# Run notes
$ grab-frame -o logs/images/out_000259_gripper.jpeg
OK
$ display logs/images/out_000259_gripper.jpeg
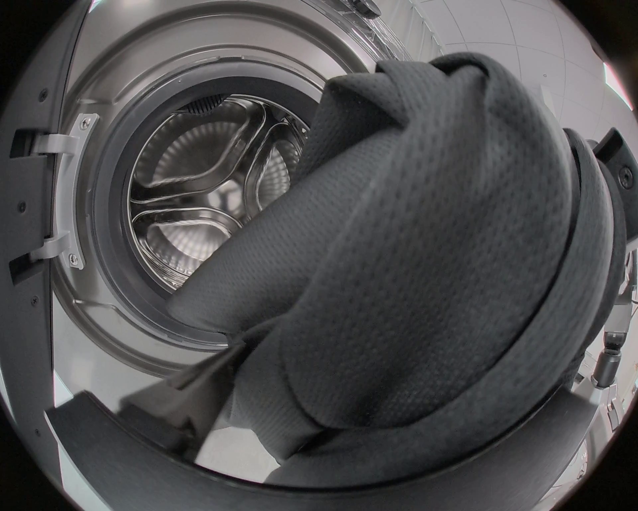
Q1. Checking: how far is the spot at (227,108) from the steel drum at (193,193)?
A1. A string stretched from the spot at (227,108) to the steel drum at (193,193) would measure 0.210 metres.

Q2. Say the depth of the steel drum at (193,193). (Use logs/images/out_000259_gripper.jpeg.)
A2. The steel drum at (193,193) lies at roughly 0.319 metres from the camera.

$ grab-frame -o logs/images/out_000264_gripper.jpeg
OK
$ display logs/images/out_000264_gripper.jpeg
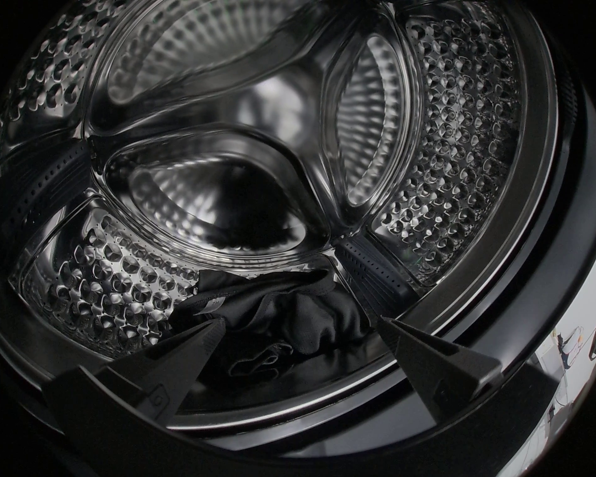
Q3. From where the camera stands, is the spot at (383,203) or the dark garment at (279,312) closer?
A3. Depth-wise, of the spot at (383,203) and the dark garment at (279,312), the nearer is the dark garment at (279,312).

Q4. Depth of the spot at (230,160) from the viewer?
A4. Seen from the camera, the spot at (230,160) lies at a depth of 0.170 metres.

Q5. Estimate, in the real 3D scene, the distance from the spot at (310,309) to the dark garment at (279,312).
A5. The direct distance between the spot at (310,309) and the dark garment at (279,312) works out to 0.030 metres.

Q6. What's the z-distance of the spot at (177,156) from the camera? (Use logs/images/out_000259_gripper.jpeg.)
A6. The distance from the camera to the spot at (177,156) is 0.279 metres.

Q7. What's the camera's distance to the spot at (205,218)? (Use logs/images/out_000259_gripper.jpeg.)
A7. Relative to the camera, the spot at (205,218) sits at a depth of 0.362 metres.

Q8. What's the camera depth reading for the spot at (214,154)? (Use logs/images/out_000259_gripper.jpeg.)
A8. The spot at (214,154) lies at roughly 0.316 metres from the camera.

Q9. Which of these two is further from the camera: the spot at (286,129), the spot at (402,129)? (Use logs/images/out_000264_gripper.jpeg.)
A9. Comparing the spot at (402,129) and the spot at (286,129), the more distant object is the spot at (402,129).

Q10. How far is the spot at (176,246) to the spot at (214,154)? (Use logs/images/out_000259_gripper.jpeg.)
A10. From the spot at (176,246) to the spot at (214,154) it is 0.229 metres.

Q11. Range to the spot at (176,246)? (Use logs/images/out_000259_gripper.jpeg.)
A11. Along the camera's viewing axis, the spot at (176,246) is 0.337 metres out.

